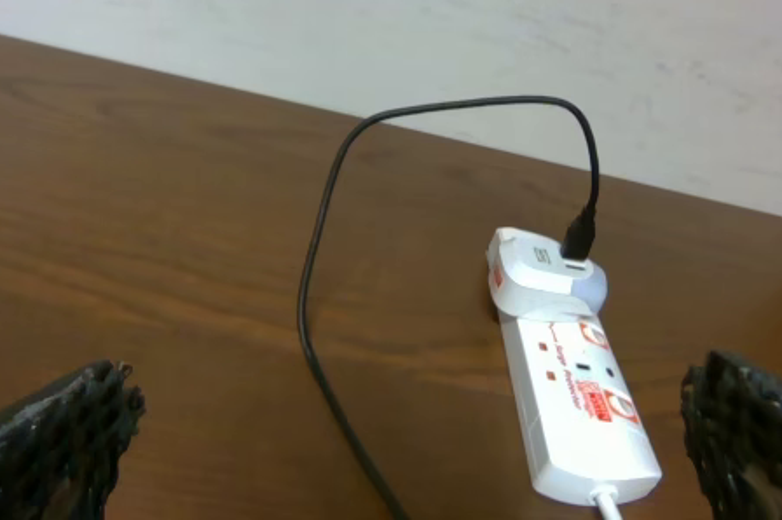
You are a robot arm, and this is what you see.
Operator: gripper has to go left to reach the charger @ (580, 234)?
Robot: nope
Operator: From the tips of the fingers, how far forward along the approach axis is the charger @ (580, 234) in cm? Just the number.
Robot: 24.4
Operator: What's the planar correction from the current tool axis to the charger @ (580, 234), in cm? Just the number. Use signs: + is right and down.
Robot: 11.3, 9.5
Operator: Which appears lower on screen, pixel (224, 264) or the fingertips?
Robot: the fingertips
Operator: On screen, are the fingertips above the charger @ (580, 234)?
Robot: nope
